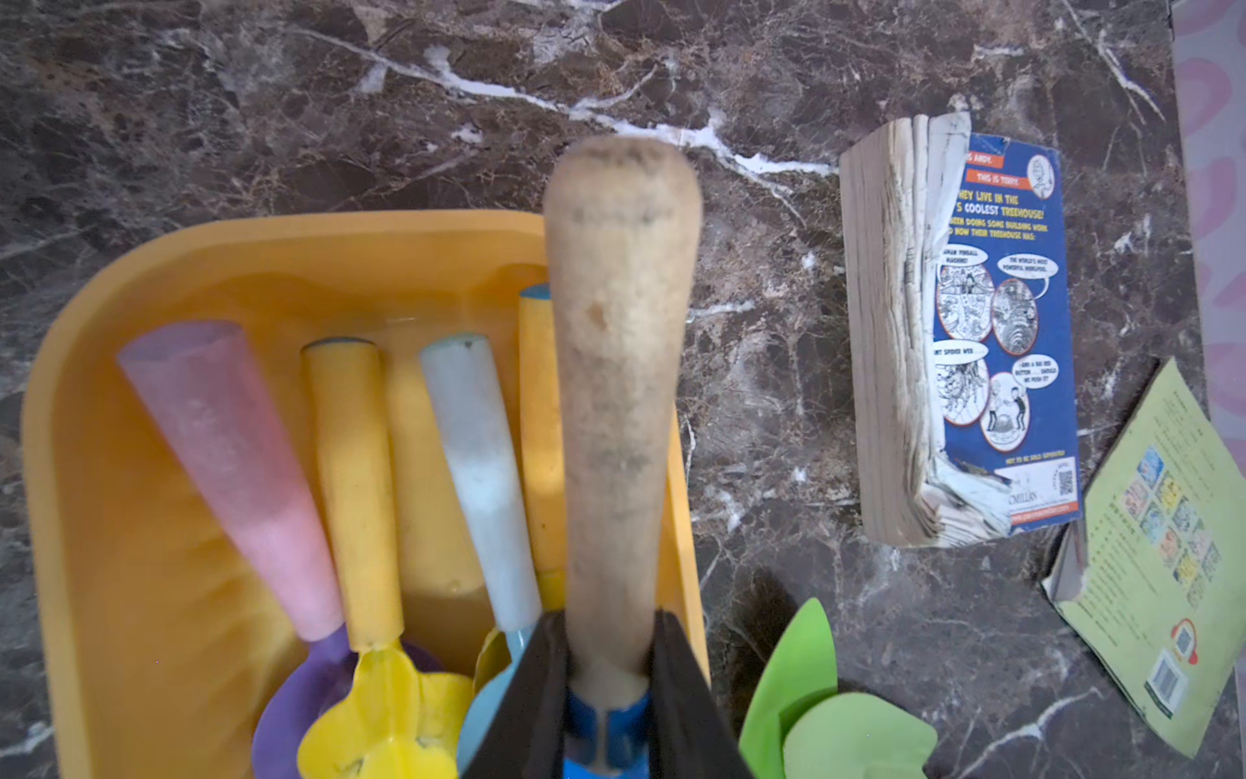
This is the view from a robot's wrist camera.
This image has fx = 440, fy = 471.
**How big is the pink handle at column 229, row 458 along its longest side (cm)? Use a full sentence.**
The object referred to as the pink handle at column 229, row 458 is roughly 9.8 cm long.

